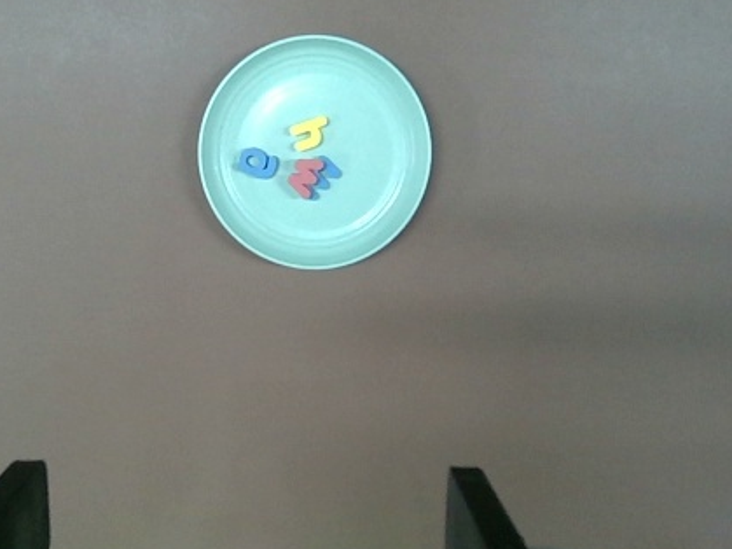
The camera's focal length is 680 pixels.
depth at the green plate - 601 millimeters.
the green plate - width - 199 millimeters.
